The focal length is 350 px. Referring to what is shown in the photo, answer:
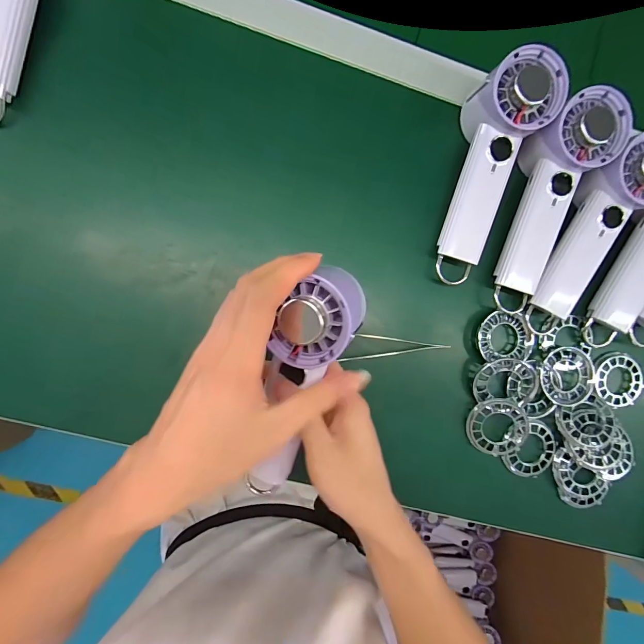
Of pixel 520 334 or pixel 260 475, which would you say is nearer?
pixel 260 475

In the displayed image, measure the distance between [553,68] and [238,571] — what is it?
0.491 m

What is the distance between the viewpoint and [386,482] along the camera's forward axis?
0.841 feet

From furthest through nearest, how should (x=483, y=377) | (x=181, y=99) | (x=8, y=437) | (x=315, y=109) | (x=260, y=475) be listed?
(x=8, y=437) > (x=315, y=109) > (x=181, y=99) > (x=483, y=377) > (x=260, y=475)

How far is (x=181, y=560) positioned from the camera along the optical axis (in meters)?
0.326

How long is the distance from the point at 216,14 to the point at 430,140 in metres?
0.272

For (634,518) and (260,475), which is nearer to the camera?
(260,475)

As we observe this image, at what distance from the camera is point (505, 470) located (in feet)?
1.171

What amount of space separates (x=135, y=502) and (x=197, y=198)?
345mm

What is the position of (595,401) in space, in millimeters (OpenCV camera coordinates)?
(282, 82, 359)

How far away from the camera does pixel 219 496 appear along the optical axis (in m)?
0.411

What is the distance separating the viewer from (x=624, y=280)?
33.9 cm

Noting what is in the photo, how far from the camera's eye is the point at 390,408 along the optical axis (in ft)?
1.370

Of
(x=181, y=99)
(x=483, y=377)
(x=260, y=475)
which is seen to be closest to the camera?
(x=260, y=475)

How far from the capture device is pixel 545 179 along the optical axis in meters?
0.315

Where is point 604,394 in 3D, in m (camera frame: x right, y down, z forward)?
(0.297, 0.076, 0.366)

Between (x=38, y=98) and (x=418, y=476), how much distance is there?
1.692 feet

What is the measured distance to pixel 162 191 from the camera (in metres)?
0.402

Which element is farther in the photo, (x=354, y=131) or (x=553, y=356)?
(x=354, y=131)

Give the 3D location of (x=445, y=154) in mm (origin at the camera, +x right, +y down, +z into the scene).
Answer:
(145, -197, 409)

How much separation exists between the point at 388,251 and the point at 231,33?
30.3 cm

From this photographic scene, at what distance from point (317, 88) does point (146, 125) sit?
208mm

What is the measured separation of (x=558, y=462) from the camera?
0.360m
